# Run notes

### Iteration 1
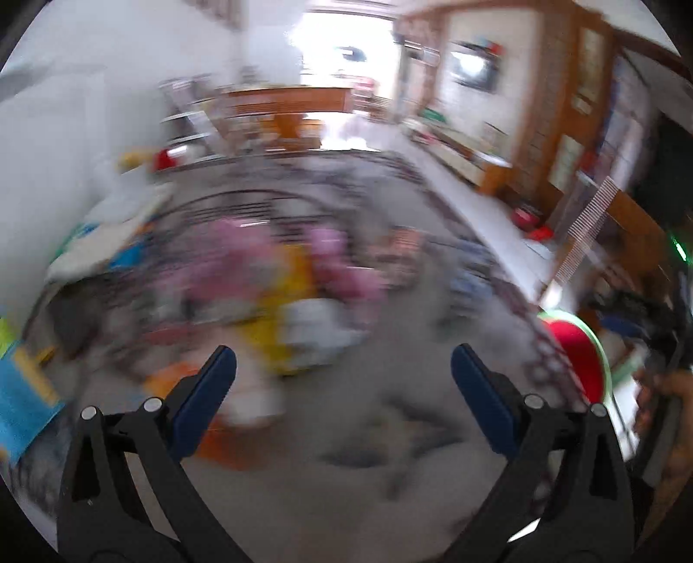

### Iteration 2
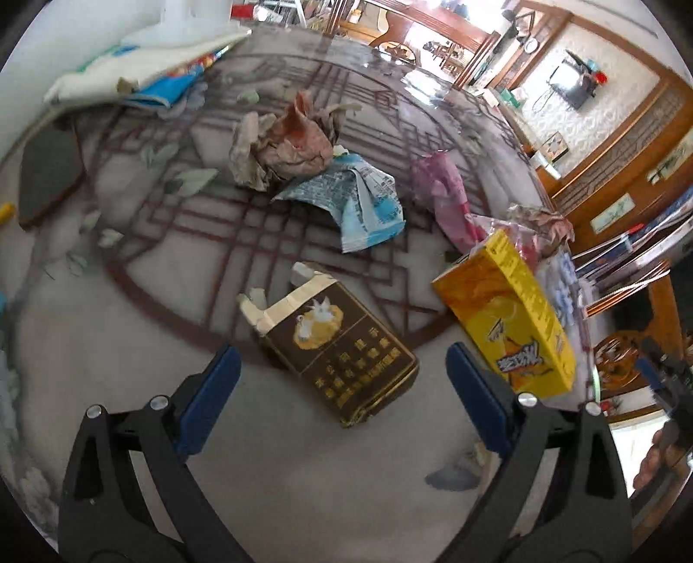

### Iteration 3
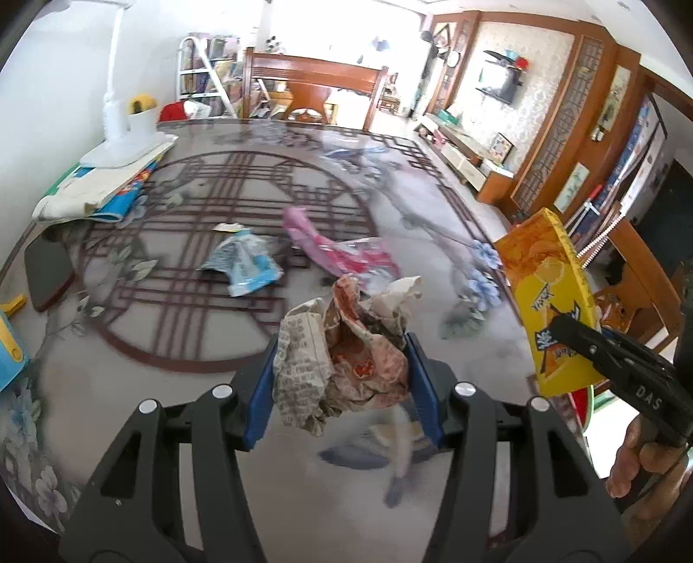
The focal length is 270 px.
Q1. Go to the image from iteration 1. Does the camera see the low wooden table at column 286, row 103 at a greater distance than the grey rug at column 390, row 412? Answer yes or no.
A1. Yes

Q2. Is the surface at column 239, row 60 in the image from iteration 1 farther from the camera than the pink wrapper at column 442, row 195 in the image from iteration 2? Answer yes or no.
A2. Yes

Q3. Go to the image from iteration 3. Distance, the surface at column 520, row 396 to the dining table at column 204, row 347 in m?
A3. 0.330 metres

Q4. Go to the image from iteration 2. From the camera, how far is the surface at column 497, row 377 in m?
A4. 0.079 metres

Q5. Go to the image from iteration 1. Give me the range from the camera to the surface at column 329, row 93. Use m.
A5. 0.652 metres

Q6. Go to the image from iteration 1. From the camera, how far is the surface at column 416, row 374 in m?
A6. 0.252 metres

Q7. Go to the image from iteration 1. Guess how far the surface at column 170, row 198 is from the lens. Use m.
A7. 0.494 metres

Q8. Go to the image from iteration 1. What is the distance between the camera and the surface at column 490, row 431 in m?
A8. 0.065 metres

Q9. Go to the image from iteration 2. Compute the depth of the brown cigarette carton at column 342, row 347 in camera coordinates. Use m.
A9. 0.126 metres

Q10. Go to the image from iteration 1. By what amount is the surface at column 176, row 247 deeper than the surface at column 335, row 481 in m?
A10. 0.203 metres

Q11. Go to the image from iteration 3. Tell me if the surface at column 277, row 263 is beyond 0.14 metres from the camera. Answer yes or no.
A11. Yes

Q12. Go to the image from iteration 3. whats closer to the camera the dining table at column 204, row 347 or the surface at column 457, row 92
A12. The dining table at column 204, row 347

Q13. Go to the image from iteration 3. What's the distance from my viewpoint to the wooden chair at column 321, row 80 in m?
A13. 0.608 metres

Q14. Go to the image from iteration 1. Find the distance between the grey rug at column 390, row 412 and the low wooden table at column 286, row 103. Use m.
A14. 0.785 metres

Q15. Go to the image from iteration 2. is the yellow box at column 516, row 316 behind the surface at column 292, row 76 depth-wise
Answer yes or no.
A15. No

